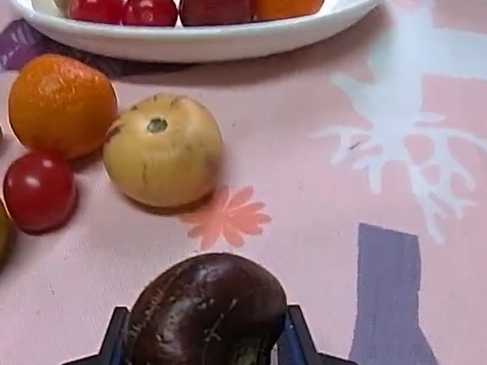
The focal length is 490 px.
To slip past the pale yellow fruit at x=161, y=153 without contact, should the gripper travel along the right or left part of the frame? right
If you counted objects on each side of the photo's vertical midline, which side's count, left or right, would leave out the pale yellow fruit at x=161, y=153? right
